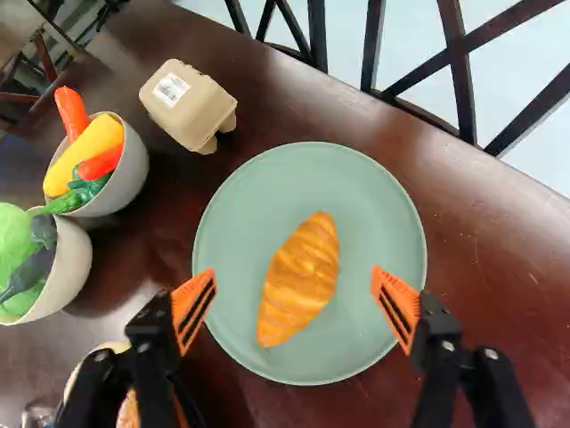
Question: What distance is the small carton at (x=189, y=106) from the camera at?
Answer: Roughly 26.7 cm

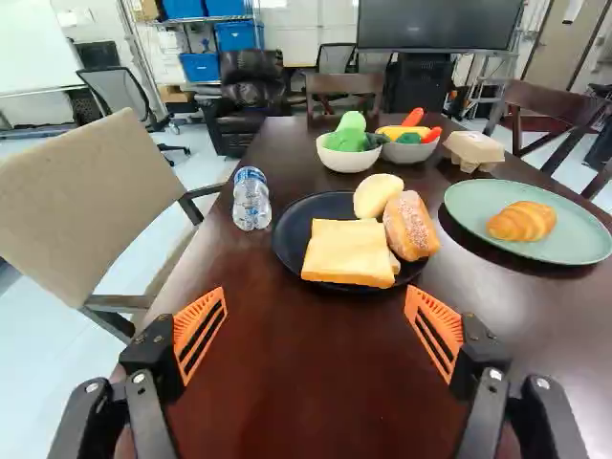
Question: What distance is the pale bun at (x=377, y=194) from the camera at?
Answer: Roughly 38.6 cm

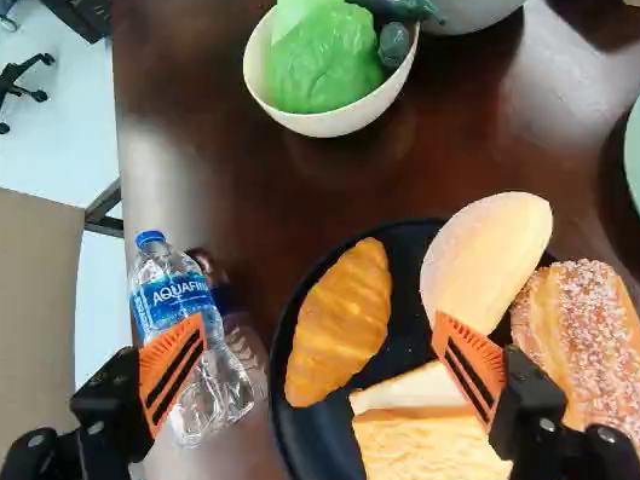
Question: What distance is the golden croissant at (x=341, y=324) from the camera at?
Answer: Roughly 20.5 cm

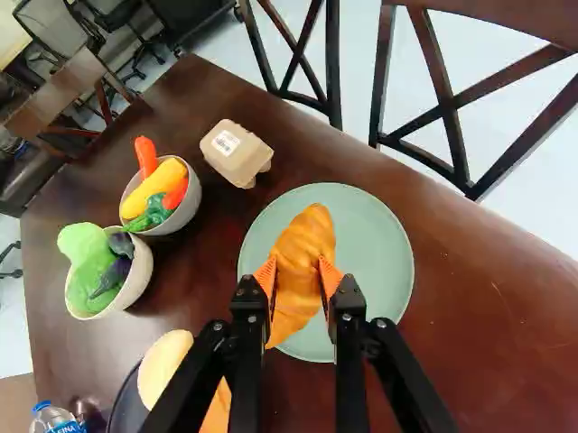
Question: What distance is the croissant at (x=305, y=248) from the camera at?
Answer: Roughly 18.9 cm

